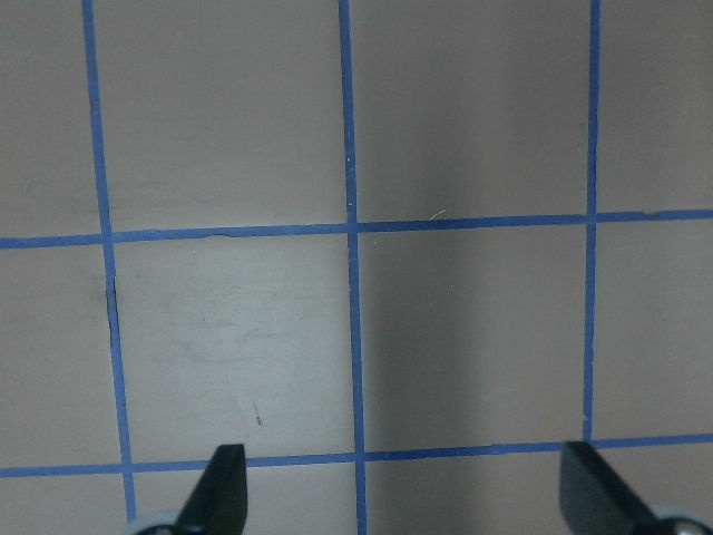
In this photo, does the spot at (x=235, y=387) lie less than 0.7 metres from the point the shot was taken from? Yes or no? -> yes
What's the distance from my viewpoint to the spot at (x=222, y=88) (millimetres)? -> The camera is 496 millimetres from the spot at (x=222, y=88).
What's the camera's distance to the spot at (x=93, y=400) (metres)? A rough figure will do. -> Approximately 0.53 metres.
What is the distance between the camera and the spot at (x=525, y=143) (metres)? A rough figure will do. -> 0.51 metres from the camera.
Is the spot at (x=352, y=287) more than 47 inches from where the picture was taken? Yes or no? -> no
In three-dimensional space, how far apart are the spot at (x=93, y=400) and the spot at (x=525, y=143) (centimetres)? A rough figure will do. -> Around 51 centimetres.
